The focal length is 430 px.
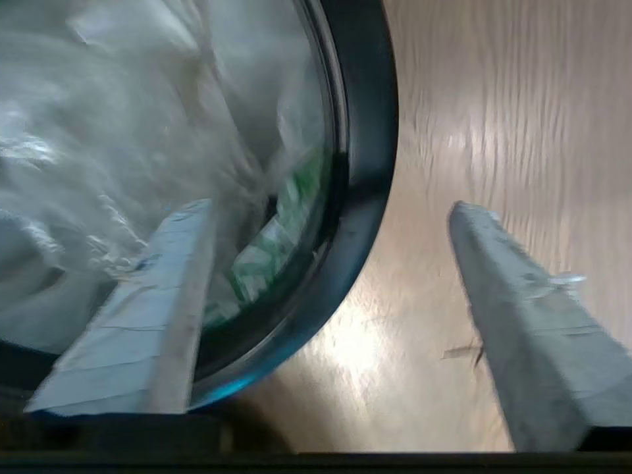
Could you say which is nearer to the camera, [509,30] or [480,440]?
[509,30]

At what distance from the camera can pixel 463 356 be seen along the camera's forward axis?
1.930 feet

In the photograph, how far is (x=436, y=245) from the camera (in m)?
0.51

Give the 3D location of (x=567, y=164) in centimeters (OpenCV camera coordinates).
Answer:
(28.1, -8.2, 48.7)

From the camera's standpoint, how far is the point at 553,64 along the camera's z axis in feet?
1.45

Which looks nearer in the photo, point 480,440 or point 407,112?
point 407,112

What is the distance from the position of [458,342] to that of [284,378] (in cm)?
23.9

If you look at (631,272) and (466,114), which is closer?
(466,114)

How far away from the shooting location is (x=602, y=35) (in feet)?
1.44

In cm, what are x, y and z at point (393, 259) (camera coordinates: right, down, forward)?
(8.9, 2.7, 50.5)

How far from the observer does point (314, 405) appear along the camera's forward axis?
59.3 cm

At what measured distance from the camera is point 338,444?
629 mm

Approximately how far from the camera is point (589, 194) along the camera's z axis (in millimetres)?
507

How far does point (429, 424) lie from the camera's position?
63.6 centimetres

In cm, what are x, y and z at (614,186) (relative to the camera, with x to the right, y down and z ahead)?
(34.7, -5.9, 50.6)

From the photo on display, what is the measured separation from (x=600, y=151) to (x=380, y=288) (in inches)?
11.45

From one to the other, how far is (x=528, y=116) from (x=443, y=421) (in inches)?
17.37

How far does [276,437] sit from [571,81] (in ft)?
1.91

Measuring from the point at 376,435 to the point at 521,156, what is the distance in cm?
43.9

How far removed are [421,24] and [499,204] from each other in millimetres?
214

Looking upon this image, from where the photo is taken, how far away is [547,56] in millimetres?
439
